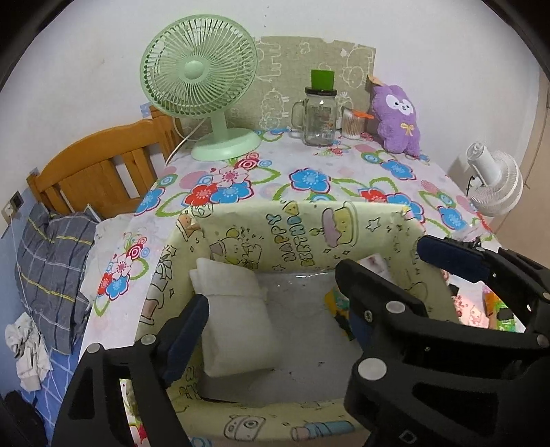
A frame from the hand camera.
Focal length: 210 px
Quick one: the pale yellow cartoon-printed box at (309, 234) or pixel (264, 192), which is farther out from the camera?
pixel (264, 192)
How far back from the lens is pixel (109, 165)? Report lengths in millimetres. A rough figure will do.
535
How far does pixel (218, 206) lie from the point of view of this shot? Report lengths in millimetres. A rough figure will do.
162
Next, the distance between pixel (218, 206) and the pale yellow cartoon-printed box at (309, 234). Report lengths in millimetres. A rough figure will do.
80
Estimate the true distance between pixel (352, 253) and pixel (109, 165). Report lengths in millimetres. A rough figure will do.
792
